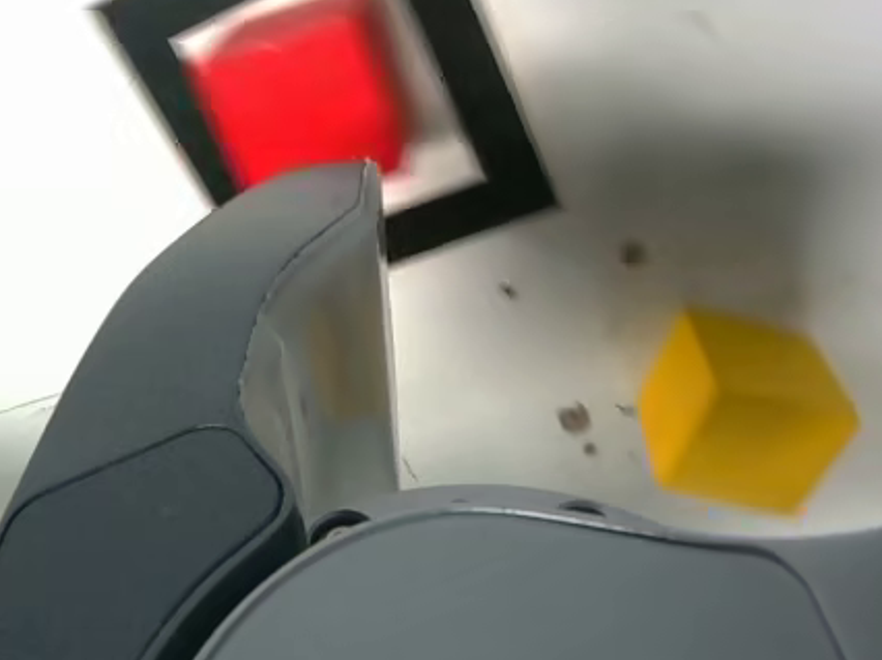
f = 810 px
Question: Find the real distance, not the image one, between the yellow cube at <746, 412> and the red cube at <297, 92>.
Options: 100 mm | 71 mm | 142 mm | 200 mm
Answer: 142 mm

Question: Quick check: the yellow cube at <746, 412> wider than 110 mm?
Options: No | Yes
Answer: No

